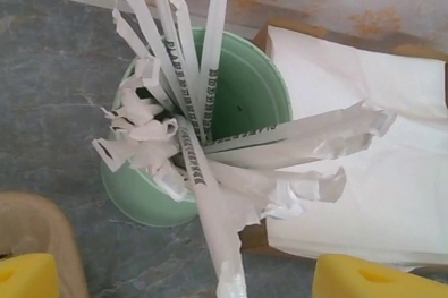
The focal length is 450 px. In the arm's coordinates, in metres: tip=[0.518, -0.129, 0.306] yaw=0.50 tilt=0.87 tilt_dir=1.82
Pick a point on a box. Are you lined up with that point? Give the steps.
Box: at (254, 238)
Going straight down, the gripper lands at: (90, 286)
Offset right in the image ≈ 0.127 m
Offset up in the image ≈ 0.036 m
Image right, in the arm's axes = (cos(yaw), sin(yaw)) = (cos(0.50), sin(0.50)) = (0.878, 0.479)
Image up, in the arm's axes = (-sin(yaw), cos(yaw)) = (-0.479, 0.878)
Move = offset right * image right + offset up * image up = 0.127 * (0.878, 0.479) + 0.036 * (-0.479, 0.878) = (0.094, 0.092) m
Target = tip + move = (0.518, -0.129) + (0.094, 0.092) = (0.612, -0.037) m
Distance to move = sqrt(0.094^2 + 0.092^2) = 0.132 m
Lined up (within 0.02 m)? 0.132 >= 0.02, so no
